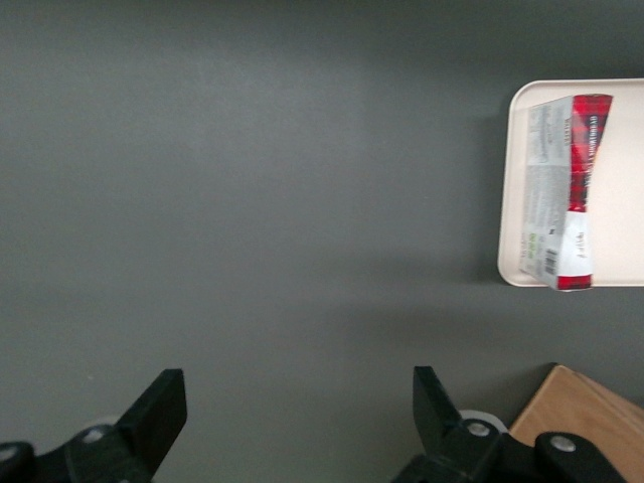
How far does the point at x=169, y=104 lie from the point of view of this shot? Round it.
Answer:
51 centimeters.
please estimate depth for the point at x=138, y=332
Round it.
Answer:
57 centimeters.
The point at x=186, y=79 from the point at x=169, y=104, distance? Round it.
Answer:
4 centimeters.
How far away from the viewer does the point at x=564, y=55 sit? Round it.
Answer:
48 centimeters.
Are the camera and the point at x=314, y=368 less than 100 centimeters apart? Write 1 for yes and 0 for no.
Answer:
1
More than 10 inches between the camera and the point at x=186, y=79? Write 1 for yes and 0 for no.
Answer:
1
